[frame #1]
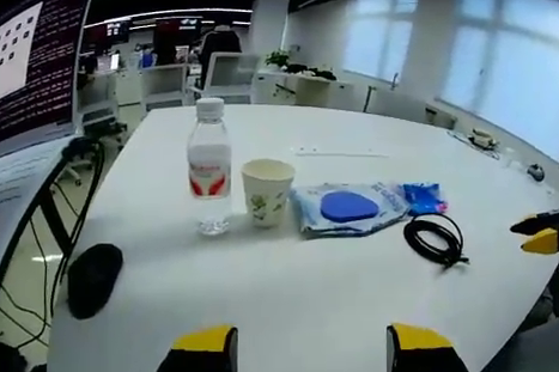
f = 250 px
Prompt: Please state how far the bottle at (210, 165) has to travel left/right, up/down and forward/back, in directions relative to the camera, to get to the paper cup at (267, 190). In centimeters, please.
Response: right 5.8, down 2.4, forward 5.2

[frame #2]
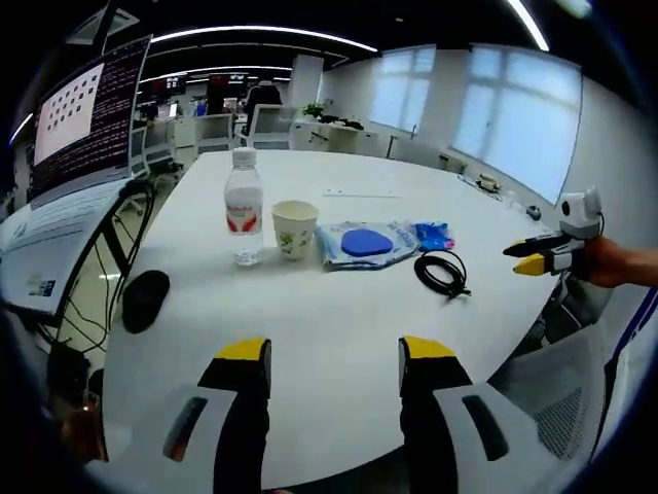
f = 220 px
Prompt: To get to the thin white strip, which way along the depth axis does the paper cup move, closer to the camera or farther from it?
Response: farther

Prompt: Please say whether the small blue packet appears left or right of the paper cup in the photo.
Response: right

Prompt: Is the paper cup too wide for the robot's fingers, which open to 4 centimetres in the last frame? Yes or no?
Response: Yes.

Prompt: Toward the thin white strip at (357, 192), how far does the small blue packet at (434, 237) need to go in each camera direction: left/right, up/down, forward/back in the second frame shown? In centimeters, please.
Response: left 17.4, up 14.9, forward 17.6

